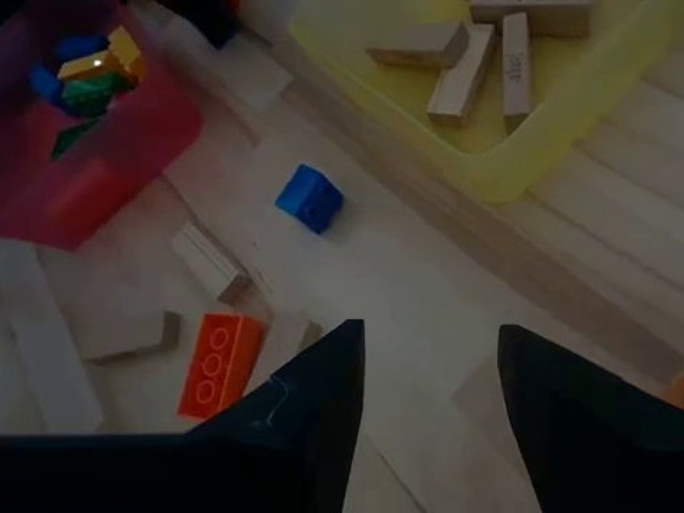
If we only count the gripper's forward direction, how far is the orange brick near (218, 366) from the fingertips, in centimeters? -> 13.8 cm
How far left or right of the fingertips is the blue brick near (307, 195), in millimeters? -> left: 64 mm
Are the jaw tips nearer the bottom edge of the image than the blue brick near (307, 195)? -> yes
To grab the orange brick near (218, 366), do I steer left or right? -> left
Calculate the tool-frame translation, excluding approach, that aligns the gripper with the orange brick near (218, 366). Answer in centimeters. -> left: 11.4 cm / down: 10.2 cm
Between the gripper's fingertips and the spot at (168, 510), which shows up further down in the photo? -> the spot at (168, 510)
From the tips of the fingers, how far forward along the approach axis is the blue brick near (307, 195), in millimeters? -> 186 mm
